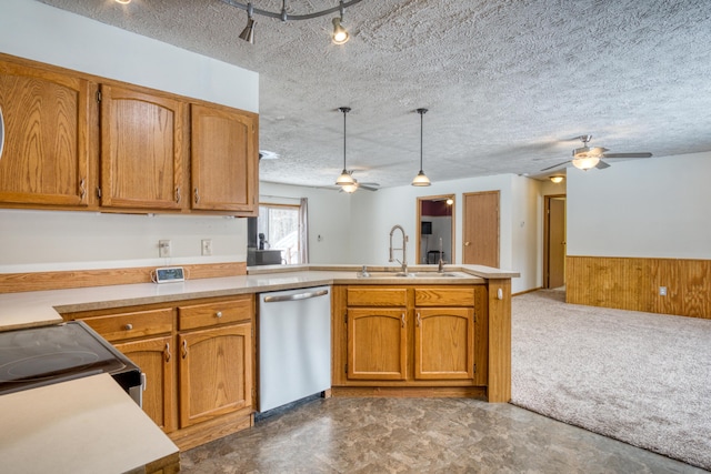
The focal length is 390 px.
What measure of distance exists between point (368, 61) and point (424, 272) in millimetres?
1733

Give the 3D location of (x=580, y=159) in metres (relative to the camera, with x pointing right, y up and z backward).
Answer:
(2.53, 0.87, -4.36)

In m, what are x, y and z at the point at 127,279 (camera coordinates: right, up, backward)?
(-1.43, -0.26, -2.43)

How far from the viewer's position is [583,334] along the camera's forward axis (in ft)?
15.1

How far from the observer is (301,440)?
2291mm

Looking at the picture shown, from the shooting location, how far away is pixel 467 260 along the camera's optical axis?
7.78 meters

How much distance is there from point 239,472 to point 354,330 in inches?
46.7

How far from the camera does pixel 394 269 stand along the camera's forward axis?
327 centimetres

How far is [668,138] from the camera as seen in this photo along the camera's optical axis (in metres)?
4.69

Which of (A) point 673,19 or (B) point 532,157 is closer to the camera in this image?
(A) point 673,19

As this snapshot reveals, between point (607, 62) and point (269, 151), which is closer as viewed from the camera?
point (607, 62)

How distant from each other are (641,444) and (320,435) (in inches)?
73.0

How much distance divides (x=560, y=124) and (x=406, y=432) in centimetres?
352

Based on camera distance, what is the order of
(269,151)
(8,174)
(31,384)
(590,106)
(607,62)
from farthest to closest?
1. (269,151)
2. (590,106)
3. (607,62)
4. (8,174)
5. (31,384)

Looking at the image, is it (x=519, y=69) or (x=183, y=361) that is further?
(x=519, y=69)

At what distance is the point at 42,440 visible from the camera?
63 cm

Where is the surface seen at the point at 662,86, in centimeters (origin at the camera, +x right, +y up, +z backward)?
(241, 119, -305)

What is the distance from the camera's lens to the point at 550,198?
8.21m

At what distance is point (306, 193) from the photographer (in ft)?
29.8

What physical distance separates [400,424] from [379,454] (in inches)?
14.9

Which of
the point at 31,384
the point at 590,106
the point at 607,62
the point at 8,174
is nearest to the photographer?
the point at 31,384

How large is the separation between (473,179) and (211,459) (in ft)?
22.4

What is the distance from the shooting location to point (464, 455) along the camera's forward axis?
2139 millimetres
